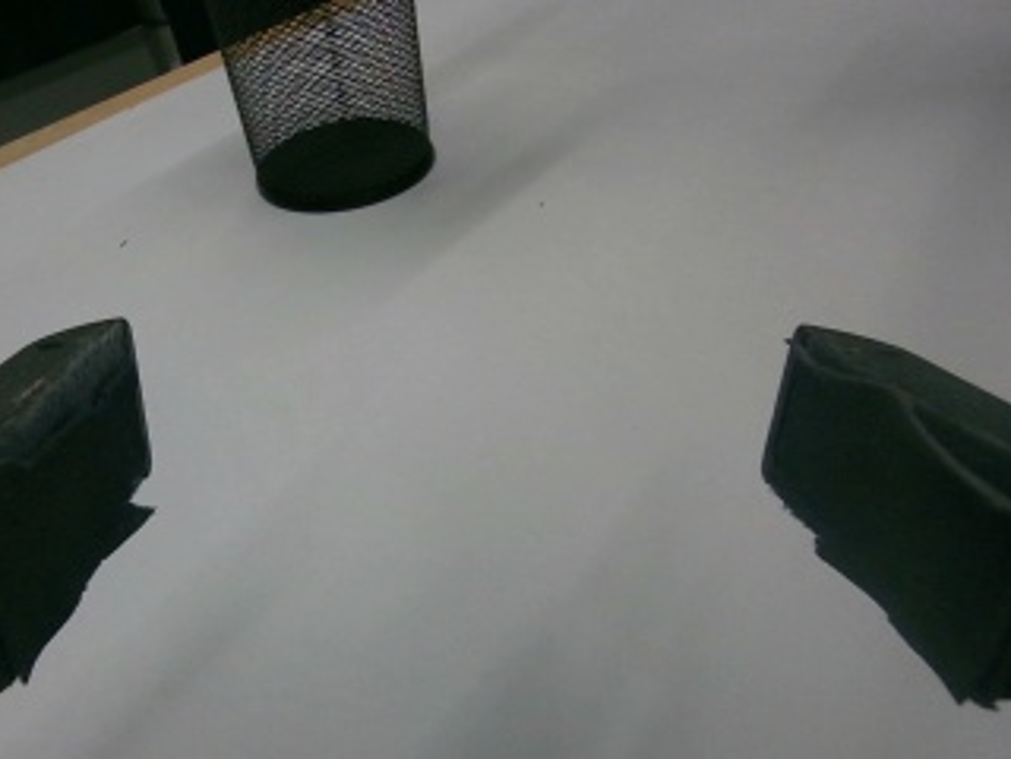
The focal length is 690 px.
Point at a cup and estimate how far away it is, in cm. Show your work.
Pixel: (330, 86)
Opposite edges: (237, 110), (421, 86)
Apparent span = sqrt((421 - 237)**2 + (110 - 86)**2) = 186 px
True span ~ 7.9 cm
Distance from the camera = focal length * true span / apparent span = 690 * 7.9 / 186 = 29.3 cm
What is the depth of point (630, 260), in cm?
24.0
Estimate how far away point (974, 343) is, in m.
0.191
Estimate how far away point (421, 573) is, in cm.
16.0
